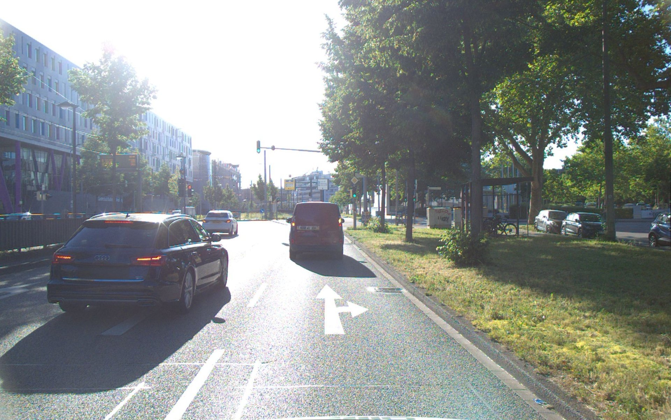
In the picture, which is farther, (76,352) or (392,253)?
(392,253)

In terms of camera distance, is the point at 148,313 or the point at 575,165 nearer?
the point at 148,313

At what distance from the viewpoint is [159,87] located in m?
24.2

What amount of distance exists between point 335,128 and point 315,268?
1688cm

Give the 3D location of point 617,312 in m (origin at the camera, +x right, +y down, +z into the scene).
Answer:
(3.72, 1.36, 7.59)

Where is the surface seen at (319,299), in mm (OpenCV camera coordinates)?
(-405, 1633, 10455)

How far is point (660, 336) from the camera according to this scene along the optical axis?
20.6 ft

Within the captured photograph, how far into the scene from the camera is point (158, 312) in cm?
736

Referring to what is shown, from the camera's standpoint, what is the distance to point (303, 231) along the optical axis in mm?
17298

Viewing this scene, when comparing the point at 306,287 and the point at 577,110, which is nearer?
the point at 306,287

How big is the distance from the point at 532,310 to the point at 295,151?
1320 inches

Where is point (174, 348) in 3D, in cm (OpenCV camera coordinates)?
(-195, 158, 662)

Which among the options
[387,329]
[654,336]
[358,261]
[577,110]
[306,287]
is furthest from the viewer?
[577,110]

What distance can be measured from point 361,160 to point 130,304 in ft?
98.0

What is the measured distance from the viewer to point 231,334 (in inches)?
290

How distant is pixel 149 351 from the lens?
6402mm

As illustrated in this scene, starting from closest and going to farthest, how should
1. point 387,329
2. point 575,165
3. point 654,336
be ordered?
1. point 654,336
2. point 387,329
3. point 575,165

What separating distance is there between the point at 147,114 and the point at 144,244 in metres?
17.7

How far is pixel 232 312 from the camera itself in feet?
29.7

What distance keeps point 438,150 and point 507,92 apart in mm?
4052

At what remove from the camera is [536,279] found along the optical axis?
11.2 metres

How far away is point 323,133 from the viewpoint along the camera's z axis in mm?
32126

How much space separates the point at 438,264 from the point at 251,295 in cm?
608
